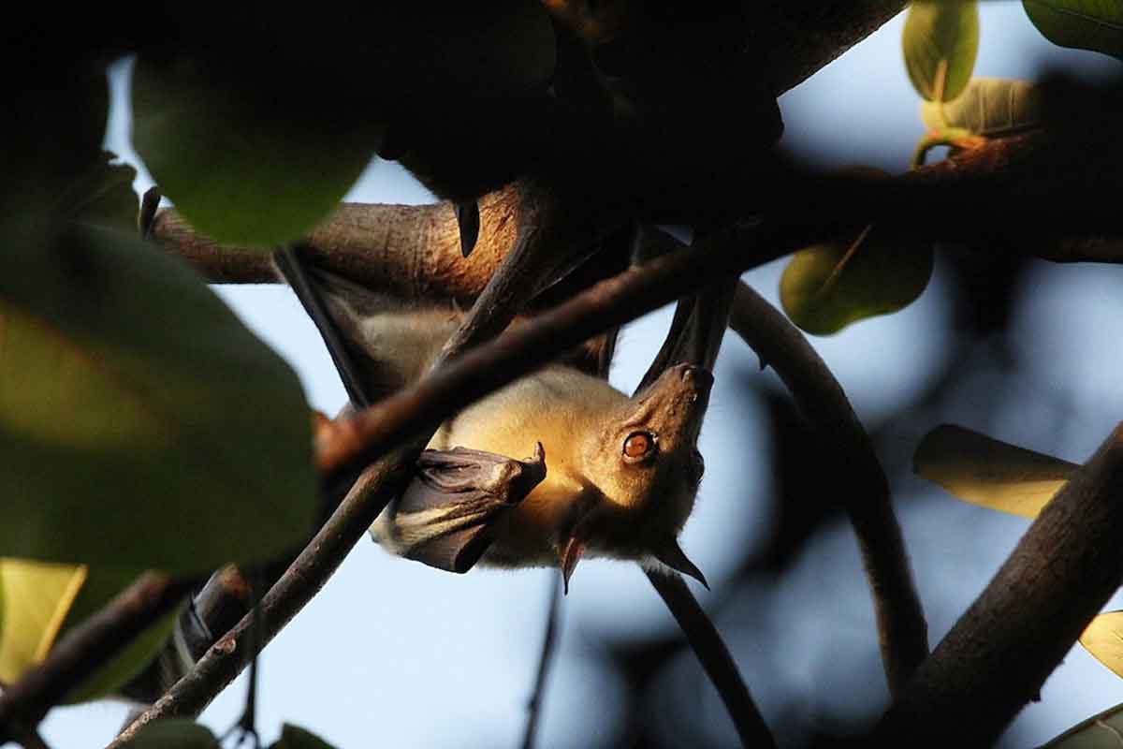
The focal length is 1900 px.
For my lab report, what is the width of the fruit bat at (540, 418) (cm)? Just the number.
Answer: 8.6
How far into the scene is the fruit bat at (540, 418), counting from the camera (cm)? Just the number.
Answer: 73.3
